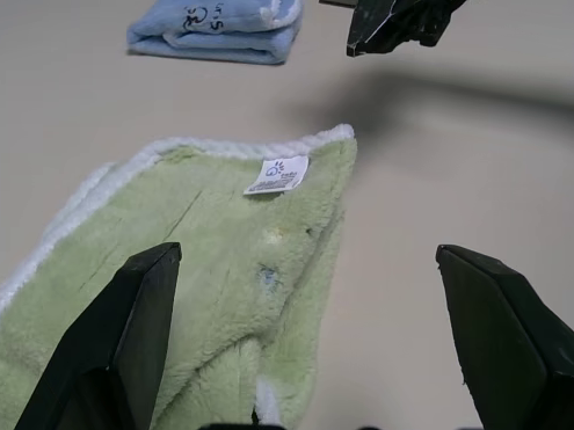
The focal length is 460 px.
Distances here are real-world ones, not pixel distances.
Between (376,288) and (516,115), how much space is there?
8.60 inches

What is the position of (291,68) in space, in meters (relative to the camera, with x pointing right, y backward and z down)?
(0.004, -0.433, -0.138)

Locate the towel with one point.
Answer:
(196, 277)

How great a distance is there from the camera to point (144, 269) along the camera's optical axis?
0.329 ft

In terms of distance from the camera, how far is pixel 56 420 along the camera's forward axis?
0.064 m

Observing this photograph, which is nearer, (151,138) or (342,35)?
(151,138)

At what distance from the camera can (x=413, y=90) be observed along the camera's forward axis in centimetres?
39.8

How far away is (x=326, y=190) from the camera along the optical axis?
0.666 feet

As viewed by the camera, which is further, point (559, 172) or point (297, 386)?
point (559, 172)

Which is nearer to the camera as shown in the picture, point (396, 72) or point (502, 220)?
point (502, 220)

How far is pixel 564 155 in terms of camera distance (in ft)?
1.059

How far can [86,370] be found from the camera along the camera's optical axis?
7.3 centimetres

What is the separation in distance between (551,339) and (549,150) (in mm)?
290

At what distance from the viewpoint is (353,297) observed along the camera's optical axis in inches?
9.19

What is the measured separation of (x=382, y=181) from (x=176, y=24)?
27.1cm

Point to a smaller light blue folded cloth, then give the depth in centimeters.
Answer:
(218, 19), 42.4 centimeters

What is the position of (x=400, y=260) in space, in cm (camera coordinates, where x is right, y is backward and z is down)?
(6.2, -25.2, 2.5)

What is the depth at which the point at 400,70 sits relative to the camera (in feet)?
1.407

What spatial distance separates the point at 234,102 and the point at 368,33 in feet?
0.522
